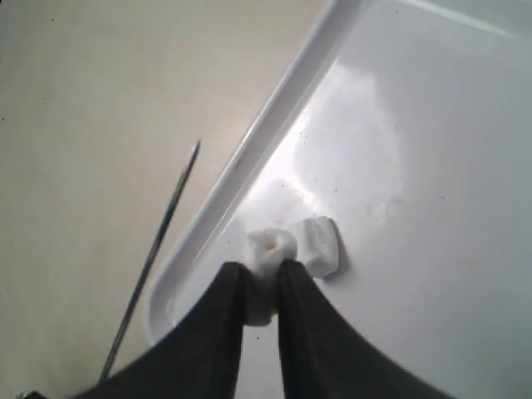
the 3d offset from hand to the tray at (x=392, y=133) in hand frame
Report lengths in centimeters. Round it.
right: 6 centimetres, up: 3 centimetres and forward: 8 centimetres
